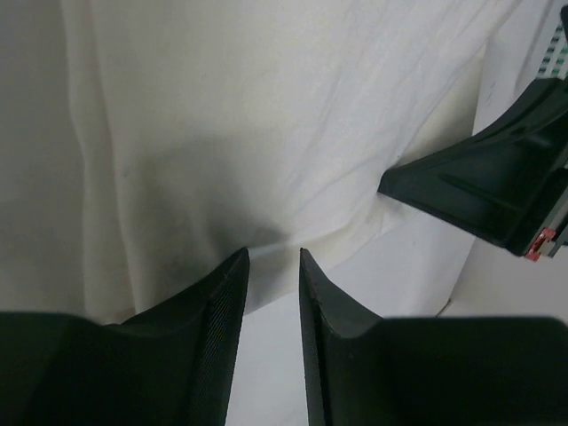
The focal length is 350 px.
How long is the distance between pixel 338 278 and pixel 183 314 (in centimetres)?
17.6

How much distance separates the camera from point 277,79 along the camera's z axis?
0.129 m

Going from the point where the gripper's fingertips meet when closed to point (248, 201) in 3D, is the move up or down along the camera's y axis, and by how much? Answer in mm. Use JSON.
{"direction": "up", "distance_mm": 23}

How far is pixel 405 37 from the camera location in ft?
0.585

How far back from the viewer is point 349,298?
0.094 m

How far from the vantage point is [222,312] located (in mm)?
97

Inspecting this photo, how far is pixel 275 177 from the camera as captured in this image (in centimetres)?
14.9

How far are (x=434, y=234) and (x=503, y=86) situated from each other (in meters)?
0.176

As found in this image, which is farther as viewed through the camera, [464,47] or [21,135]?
[464,47]

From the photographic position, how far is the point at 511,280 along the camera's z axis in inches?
26.18

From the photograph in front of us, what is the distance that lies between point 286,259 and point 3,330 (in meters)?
0.151

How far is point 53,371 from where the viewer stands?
0.108 feet

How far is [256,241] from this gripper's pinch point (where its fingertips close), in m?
0.012

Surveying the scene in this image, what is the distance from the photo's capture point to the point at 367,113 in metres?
0.180

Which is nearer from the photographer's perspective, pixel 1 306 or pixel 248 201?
pixel 1 306

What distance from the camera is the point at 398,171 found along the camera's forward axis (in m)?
0.214

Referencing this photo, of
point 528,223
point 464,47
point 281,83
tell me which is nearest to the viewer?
point 281,83

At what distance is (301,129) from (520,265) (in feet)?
2.225

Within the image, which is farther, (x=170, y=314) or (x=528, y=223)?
(x=528, y=223)

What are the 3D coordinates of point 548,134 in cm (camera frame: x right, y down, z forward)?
(14.6, -4.5, 19.1)

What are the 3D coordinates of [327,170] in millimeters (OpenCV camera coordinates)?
(21, -23, 173)

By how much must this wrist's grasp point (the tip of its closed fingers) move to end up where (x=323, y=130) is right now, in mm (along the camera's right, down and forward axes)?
(24, -56, 11)

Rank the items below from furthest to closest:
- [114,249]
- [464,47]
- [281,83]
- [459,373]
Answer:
1. [464,47]
2. [281,83]
3. [114,249]
4. [459,373]

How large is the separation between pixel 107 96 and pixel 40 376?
76 mm

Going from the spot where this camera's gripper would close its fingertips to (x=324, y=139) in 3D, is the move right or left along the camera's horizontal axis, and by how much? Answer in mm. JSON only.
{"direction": "right", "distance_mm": 25}

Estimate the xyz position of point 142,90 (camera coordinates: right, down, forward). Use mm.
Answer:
(-39, -34, 95)
